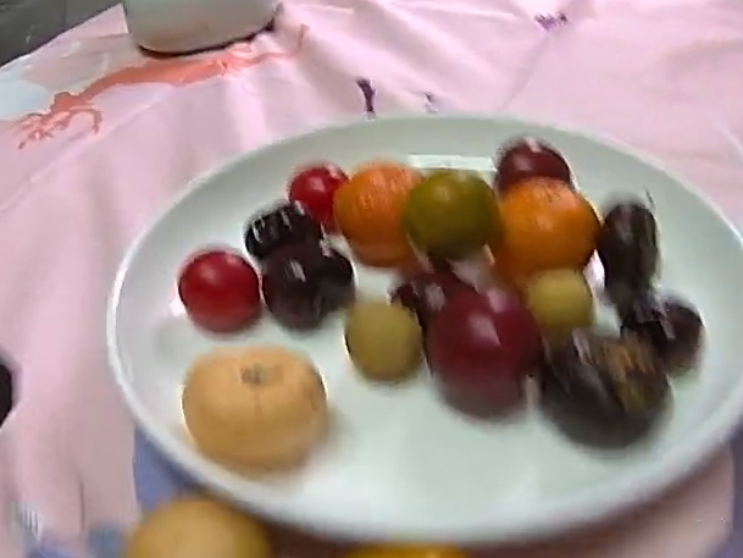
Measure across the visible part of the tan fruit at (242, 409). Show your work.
True size ~ 4.7 cm
Endpoints: (182, 409), (327, 409)
Size in pixels = 327 - 182 = 145 px
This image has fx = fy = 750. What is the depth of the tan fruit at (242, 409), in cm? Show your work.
Distance from the camera = focal length * true size / size in pixels = 750 * 4.7 / 145 = 24.3 cm
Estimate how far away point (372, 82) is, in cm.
47.5
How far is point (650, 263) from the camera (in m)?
0.280
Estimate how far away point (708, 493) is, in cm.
23.3
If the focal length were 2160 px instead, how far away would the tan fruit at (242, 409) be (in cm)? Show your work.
Distance from the camera = focal length * true size / size in pixels = 2160 * 4.7 / 145 = 70.0 cm
